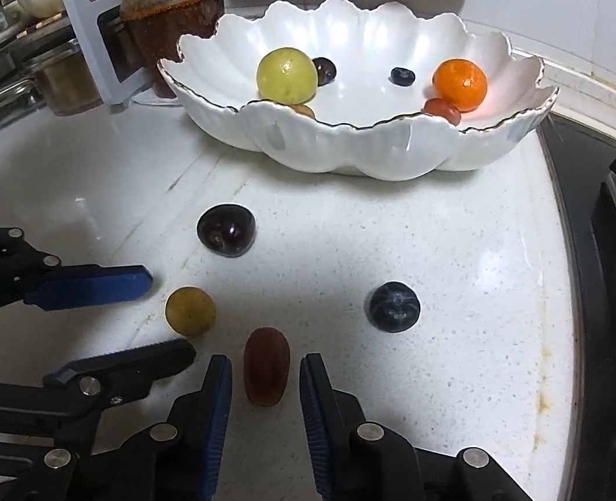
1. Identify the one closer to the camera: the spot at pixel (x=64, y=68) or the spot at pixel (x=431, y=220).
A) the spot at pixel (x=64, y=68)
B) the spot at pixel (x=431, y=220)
B
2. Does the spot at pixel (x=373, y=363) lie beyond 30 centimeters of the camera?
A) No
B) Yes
A
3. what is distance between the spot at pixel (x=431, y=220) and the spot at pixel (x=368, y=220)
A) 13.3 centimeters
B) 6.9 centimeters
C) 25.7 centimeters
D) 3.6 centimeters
D
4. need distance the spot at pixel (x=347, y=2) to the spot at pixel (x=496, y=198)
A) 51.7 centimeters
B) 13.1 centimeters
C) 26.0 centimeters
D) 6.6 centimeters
C
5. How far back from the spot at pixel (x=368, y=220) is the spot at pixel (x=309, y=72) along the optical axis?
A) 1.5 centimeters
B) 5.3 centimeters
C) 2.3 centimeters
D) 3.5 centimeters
B
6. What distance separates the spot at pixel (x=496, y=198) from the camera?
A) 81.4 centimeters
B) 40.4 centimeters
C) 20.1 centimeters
C
